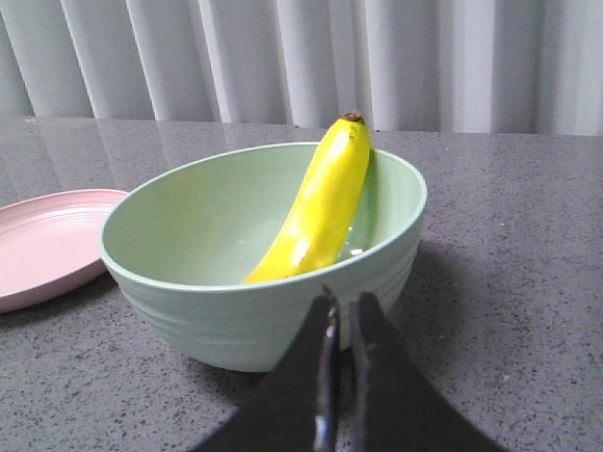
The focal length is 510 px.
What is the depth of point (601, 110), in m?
0.606
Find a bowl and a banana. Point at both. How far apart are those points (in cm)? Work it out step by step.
Bowl: at (181, 243), depth ≈ 36.9 cm
Banana: at (308, 243), depth ≈ 33.0 cm
Difference in the image plane ≈ 9.4 cm
Depth difference = 36.9 - 33.0 = 3.9 cm
Straight-line distance = √(difference in the image plane² + depth difference²) = √(9.4² + 3.9²) = 10.2 cm
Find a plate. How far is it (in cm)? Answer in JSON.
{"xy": [49, 251], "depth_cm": 46.9}
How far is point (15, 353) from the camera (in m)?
0.345
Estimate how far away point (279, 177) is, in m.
0.401
